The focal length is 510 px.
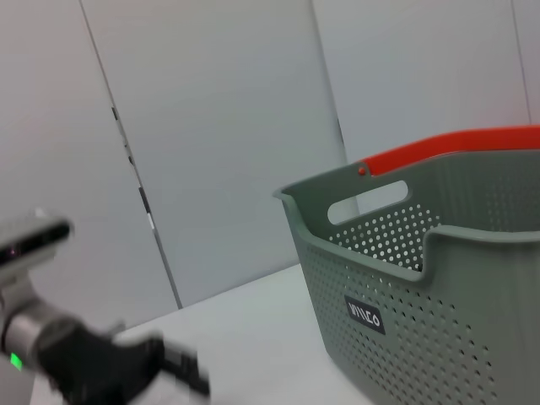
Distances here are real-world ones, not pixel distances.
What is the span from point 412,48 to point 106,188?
508mm

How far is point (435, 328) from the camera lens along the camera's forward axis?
341 mm

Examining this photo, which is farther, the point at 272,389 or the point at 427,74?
the point at 427,74

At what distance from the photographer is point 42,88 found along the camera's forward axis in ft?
2.535

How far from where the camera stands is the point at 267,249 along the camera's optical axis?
91.9 cm

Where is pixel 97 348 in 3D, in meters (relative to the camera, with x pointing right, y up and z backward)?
(-0.157, -0.127, -0.455)

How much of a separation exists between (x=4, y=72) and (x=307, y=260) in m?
0.547

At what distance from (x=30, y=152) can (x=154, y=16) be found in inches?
11.17

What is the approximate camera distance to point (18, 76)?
76.0 centimetres

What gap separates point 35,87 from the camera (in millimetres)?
769

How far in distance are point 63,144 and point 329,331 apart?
511 millimetres

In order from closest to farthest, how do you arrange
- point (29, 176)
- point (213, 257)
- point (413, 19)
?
point (413, 19)
point (29, 176)
point (213, 257)

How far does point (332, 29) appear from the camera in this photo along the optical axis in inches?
33.96

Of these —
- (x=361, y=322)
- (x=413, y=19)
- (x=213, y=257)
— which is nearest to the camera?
(x=361, y=322)

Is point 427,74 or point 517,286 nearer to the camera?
point 517,286

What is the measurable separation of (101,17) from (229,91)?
0.735 feet

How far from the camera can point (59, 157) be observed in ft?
2.600

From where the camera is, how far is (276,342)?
666 mm

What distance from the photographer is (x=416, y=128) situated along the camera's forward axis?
0.750 m

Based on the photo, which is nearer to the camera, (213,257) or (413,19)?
(413,19)

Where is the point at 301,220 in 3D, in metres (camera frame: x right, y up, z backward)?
(0.026, -0.016, -0.503)

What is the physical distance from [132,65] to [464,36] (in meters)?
0.489

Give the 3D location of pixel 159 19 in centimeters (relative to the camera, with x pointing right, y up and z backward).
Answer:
(-18.3, 29.2, -81.2)
